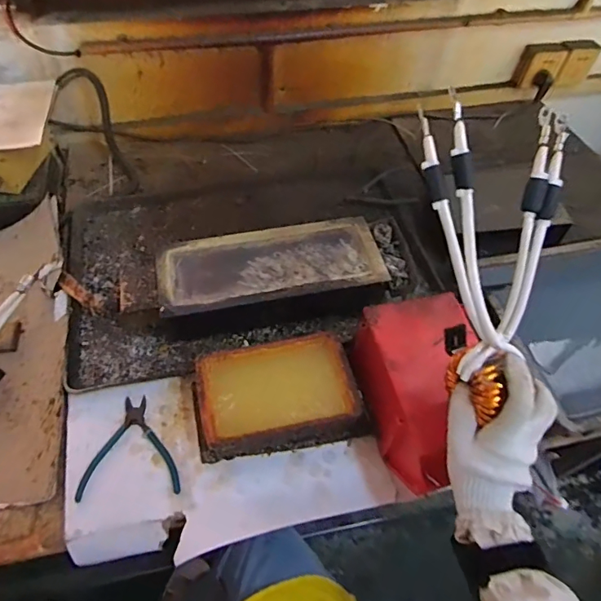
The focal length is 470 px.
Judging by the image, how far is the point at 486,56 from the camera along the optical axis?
1080 millimetres

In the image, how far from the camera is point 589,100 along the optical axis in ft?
4.41

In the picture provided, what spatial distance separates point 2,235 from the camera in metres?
0.85

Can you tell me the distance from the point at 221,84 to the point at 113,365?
0.68 m

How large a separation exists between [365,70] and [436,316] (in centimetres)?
68.1

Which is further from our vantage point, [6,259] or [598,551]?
[598,551]

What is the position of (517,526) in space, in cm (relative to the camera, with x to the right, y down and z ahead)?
(19.6, 20.4, 42.3)

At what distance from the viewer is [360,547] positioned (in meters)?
1.30

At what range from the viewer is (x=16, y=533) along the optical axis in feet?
1.90

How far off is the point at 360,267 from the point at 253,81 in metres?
0.60

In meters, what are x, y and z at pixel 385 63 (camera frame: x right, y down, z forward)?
(0.187, -0.524, 1.038)

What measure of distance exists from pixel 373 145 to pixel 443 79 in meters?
0.23

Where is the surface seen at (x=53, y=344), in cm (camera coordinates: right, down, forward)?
(-37.8, 6.8, 70.3)

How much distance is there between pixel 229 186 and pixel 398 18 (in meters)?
0.50

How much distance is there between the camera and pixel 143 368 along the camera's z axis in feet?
2.27

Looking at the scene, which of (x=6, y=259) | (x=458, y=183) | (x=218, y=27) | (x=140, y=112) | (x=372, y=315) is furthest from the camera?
(x=140, y=112)

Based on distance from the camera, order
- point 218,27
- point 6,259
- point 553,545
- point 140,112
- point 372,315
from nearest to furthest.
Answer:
1. point 372,315
2. point 6,259
3. point 218,27
4. point 140,112
5. point 553,545

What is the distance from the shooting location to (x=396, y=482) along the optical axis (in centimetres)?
60.2

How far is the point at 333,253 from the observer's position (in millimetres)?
730

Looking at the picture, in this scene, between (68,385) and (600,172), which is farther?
(600,172)

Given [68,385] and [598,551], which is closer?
[68,385]

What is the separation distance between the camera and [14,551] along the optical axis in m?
0.57

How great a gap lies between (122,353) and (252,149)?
547 millimetres
